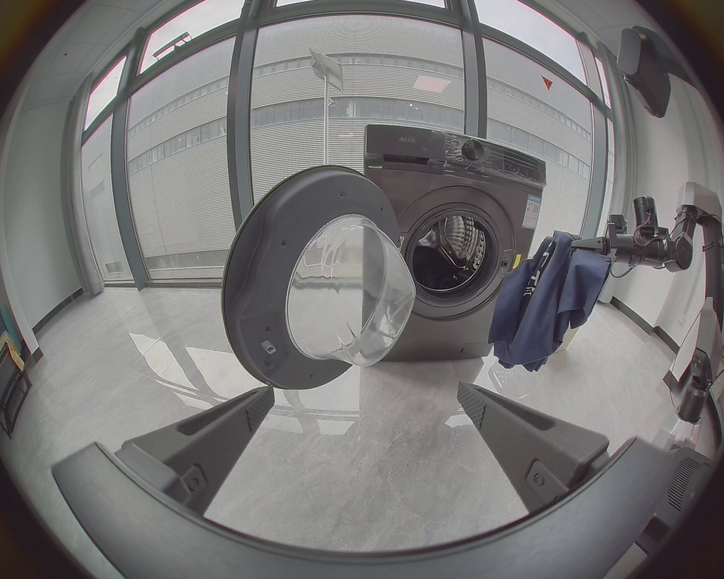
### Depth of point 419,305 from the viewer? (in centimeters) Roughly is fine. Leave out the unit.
66

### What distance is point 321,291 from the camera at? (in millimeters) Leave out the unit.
310

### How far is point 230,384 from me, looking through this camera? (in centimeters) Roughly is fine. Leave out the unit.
64

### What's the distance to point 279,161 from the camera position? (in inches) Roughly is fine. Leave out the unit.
42

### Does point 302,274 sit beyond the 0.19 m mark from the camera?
yes

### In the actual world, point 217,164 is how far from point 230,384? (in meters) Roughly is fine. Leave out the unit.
1.37

